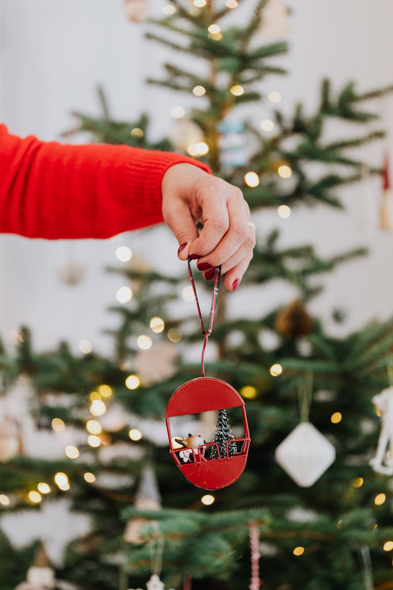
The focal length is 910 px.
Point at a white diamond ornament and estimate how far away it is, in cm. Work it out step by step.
Location: (305, 454)
Endpoints: (302, 486), (307, 421)
Size in the image = sqrt((307 - 302)**2 + (486 - 421)**2) = 65 px
Real size ~ 8.2 cm
Distance from the camera = focal length * real size / size in the image = 910 * 8.2 / 65 = 114.8 cm
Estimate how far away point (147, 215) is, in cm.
84.3
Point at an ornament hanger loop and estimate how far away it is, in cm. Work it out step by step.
Location: (212, 308)
Endpoints: (204, 376), (216, 267)
Size in the image = sqrt((216 - 204)**2 + (376 - 267)**2) = 110 px
Real size ~ 8.8 cm
Distance from the camera = focal length * real size / size in the image = 910 * 8.8 / 110 = 72.8 cm
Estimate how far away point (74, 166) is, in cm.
85.4
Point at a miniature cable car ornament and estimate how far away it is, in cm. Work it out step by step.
Location: (200, 400)
Endpoints: (188, 260), (211, 489)
Size in the image = sqrt((211 - 188)**2 + (489 - 260)**2) = 230 px
Real size ~ 18.1 cm
Distance from the camera = focal length * real size / size in the image = 910 * 18.1 / 230 = 71.6 cm
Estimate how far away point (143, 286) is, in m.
1.478
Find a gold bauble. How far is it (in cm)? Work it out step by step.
Location: (293, 321)
Endpoints: (281, 335), (305, 308)
Size in the image = sqrt((305 - 281)**2 + (335 - 308)**2) = 36 px
Real size ~ 5.6 cm
Distance from the camera = focal length * real size / size in the image = 910 * 5.6 / 36 = 141.6 cm
